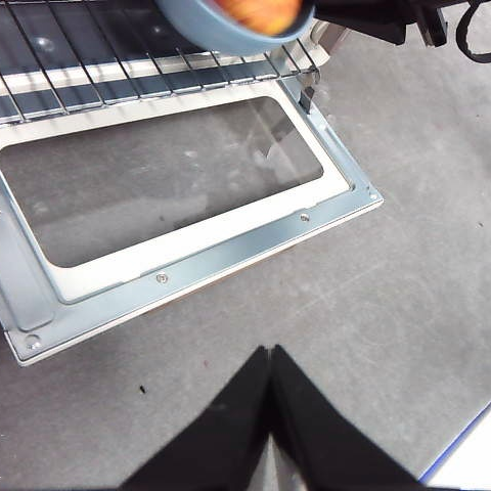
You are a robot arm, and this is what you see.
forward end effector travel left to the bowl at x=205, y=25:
24.0 cm
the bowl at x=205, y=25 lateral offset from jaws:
Left by 4.5 cm
